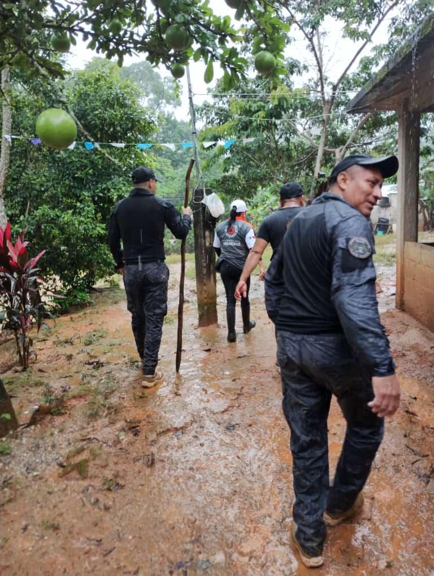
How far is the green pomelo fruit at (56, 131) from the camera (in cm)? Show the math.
Endpoints: (35, 128), (77, 128)
True size ~ 20.7 cm
Size in pixels = 77 - 35 = 42 px
Focal length ~ 430 px
Distance from the camera = focal length * true size / size in pixels = 430 * 20.7 / 42 = 211.9 cm
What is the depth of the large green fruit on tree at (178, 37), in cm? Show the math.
Endpoints: (177, 25), (177, 50)
True size ~ 13.2 cm
Size in pixels = 50 - 25 = 25 px
Distance from the camera = focal length * true size / size in pixels = 430 * 13.2 / 25 = 227.0 cm
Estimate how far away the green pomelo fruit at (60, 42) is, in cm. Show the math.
Endpoints: (61, 33), (61, 53)
True size ~ 12.0 cm
Size in pixels = 53 - 33 = 20 px
Distance from the camera = focal length * true size / size in pixels = 430 * 12.0 / 20 = 258.0 cm
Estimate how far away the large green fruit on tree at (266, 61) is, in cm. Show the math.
Endpoints: (265, 50), (265, 75)
True size ~ 13.0 cm
Size in pixels = 75 - 50 = 25 px
Distance from the camera = focal length * true size / size in pixels = 430 * 13.0 / 25 = 223.6 cm
